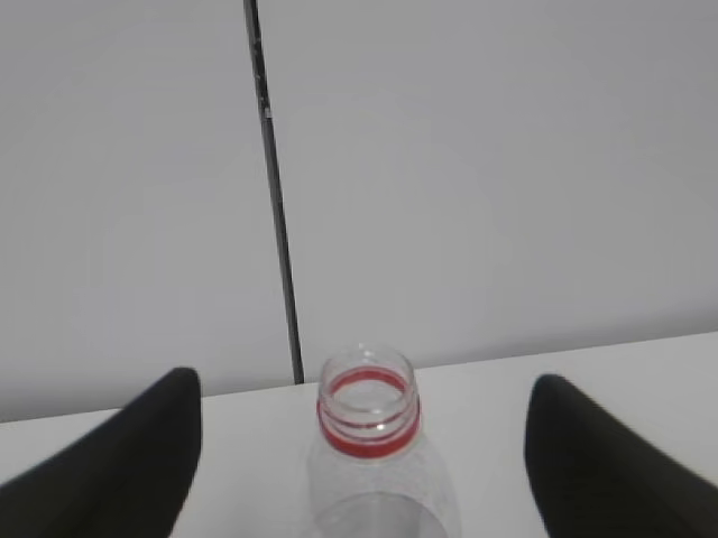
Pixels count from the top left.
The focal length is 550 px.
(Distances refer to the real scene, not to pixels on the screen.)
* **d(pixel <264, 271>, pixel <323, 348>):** 9 cm.
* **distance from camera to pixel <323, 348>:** 48 cm.
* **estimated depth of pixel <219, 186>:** 39 cm.
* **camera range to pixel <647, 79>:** 40 cm.
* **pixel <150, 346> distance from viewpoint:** 45 cm.
